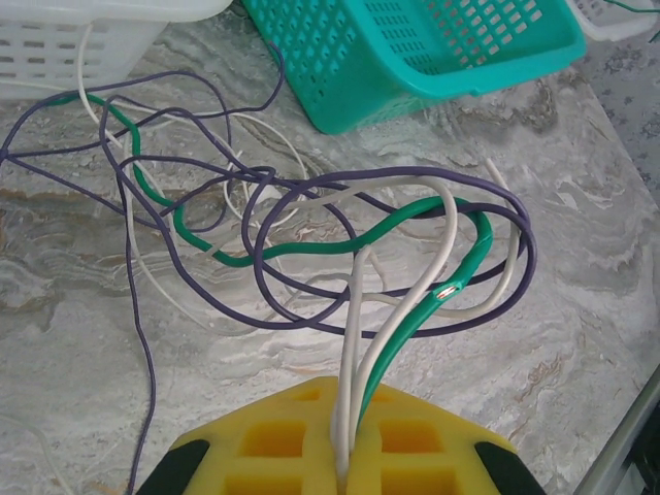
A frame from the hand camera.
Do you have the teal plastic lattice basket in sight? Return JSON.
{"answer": true}
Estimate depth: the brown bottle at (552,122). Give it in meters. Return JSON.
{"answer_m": null}
